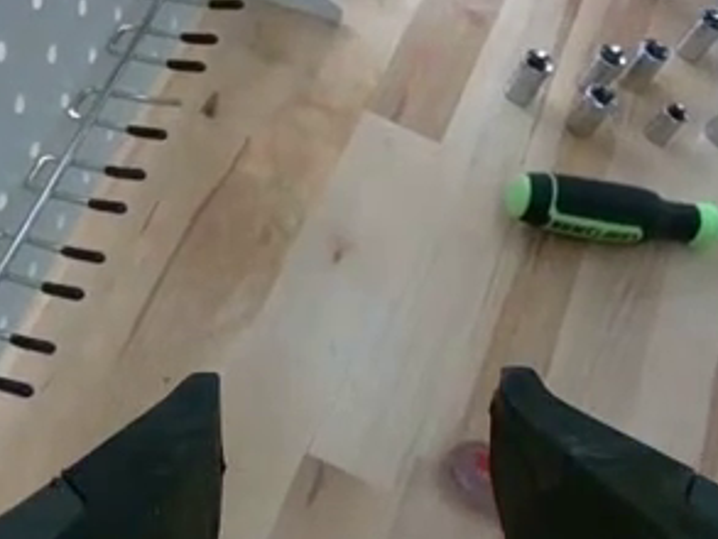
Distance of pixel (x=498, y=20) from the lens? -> Estimated at 47.5 cm.
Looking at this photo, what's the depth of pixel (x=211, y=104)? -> It's 40.3 cm away.
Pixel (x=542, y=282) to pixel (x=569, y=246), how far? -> I get 2.8 cm.
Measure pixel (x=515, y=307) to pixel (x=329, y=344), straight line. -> roughly 9.4 cm
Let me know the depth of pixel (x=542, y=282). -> That's 39.7 cm.
